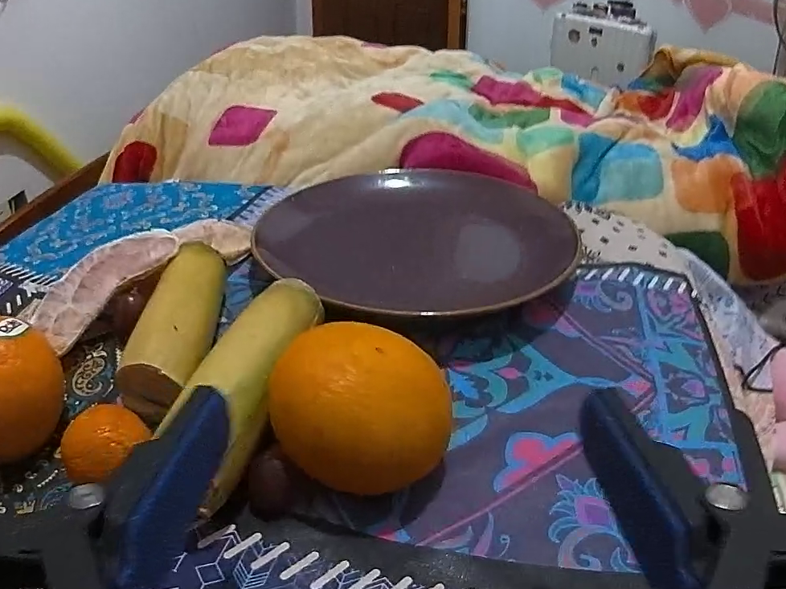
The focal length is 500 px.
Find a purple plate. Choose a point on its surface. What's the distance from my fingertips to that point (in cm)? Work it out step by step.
Where the fingertips would meet: at (406, 403), depth ~ 12.9 cm
Purple plate: at (400, 243), depth ~ 30.9 cm
Forward = object depth - fingertip depth = 30.9 - 12.9 = 18.0 cm
Right of the fingertips ~ -0.2 cm
Down from the fingertips ~ -5.1 cm
Distance = sqrt(forward**2 + right**2 + down**2) = sqrt(18.0**2 + (-0.2)**2 + (-5.1)**2) = 18.7 cm
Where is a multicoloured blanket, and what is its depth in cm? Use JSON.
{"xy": [753, 169], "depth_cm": 54.9}
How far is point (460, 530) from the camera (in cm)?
14.8
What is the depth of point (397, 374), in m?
0.15
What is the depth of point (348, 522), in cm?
15.0
